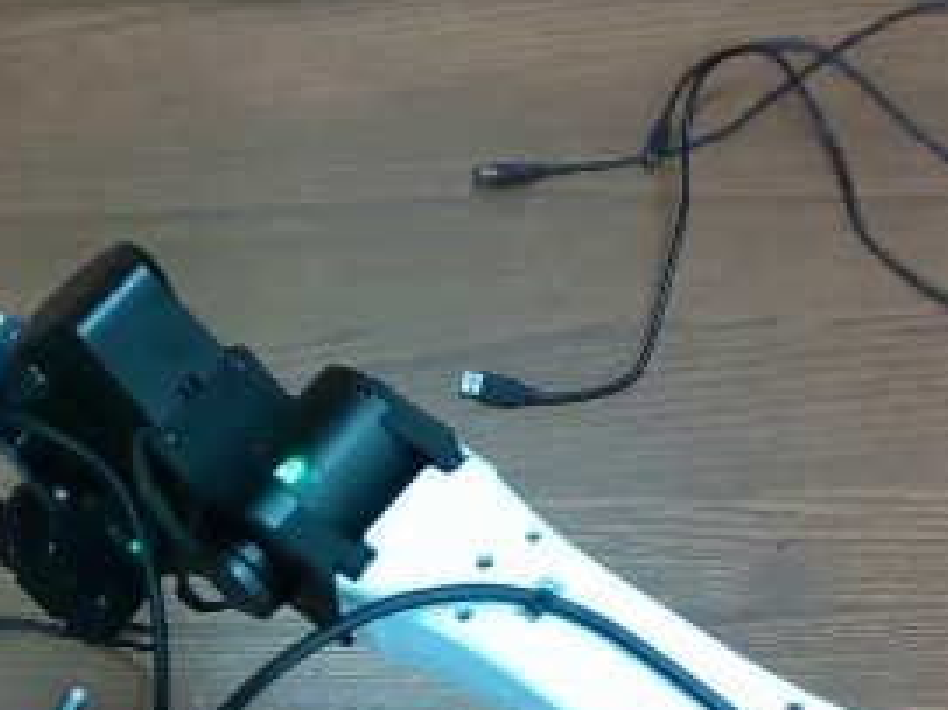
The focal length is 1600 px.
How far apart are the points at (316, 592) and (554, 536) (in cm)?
8.0
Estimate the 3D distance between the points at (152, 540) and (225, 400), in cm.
8.2
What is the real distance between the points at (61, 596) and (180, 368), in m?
0.141
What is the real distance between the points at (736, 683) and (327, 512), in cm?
13.6
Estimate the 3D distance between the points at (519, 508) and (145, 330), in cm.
14.5
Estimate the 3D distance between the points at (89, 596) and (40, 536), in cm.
3.3
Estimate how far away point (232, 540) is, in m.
0.528
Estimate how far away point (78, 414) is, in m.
0.587
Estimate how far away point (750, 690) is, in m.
0.461
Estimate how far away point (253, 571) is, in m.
0.525
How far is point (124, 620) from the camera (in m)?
0.677
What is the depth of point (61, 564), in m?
0.662
